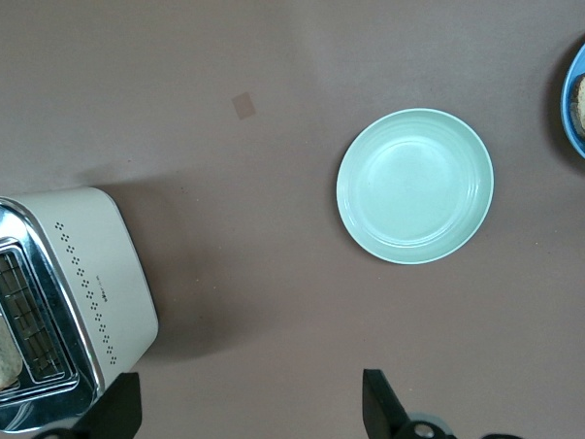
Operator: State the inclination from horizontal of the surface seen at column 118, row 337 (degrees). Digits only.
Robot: 89
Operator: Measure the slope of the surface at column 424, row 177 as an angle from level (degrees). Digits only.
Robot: 1
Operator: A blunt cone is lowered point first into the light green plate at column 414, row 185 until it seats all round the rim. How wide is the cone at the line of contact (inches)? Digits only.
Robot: 7.3
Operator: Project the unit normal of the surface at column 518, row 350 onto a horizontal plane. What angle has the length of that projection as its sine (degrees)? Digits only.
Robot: 0
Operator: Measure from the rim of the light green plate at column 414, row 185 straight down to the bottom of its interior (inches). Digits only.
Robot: 0.5
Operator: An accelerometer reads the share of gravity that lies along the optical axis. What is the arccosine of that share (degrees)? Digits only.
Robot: 8
